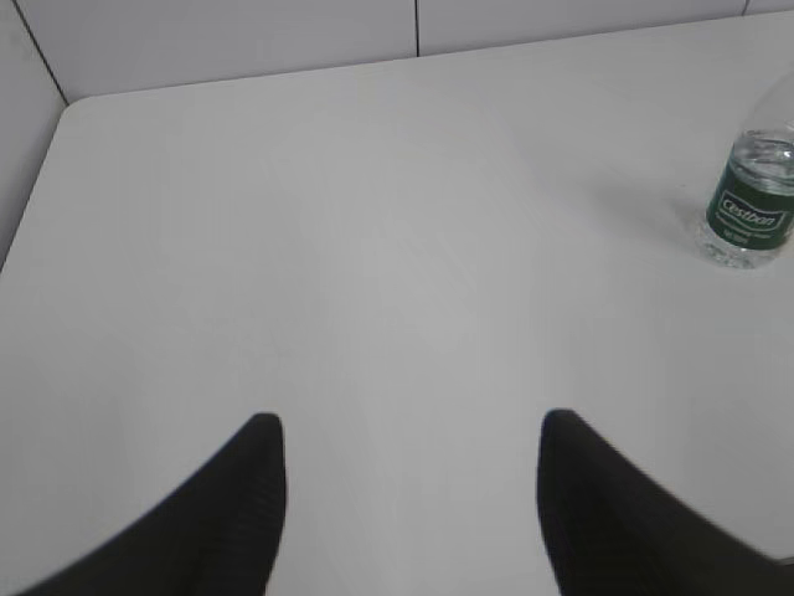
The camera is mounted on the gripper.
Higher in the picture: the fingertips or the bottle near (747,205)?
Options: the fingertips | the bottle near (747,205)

the bottle near (747,205)

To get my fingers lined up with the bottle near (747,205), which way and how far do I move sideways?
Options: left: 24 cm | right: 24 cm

right: 24 cm

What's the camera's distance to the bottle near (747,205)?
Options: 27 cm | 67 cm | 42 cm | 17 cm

42 cm

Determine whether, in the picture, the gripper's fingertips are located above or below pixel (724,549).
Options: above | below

above

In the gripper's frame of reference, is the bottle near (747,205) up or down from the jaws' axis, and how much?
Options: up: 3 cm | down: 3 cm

down: 3 cm

